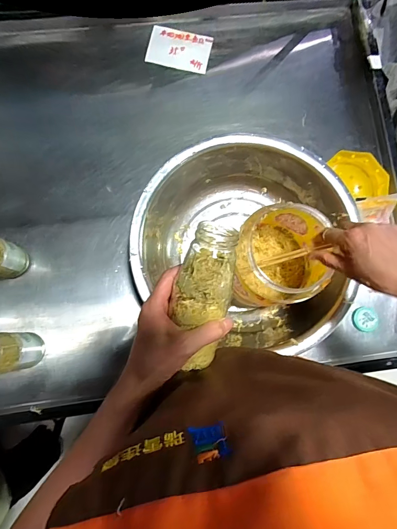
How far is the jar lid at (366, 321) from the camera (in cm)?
65.0
